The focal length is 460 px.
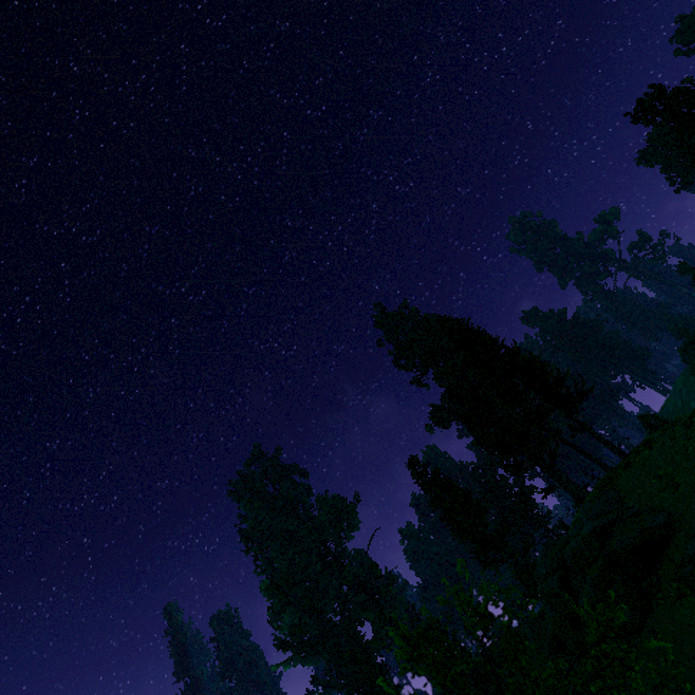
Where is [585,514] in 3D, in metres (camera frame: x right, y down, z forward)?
(13.40, 9.57, 27.16)

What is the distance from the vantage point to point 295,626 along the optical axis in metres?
75.2

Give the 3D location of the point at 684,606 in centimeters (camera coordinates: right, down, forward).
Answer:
(1444, 1124, 2089)

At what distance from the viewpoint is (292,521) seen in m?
76.5

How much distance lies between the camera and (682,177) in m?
72.8

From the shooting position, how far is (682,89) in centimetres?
4410

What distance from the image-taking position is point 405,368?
64.8 m

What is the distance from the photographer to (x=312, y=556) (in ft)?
260

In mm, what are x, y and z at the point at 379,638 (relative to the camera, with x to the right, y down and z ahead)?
(4705, 45913, 72989)

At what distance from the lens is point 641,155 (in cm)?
7653

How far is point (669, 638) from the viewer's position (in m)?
21.4

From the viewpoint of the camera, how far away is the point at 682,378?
2950 inches
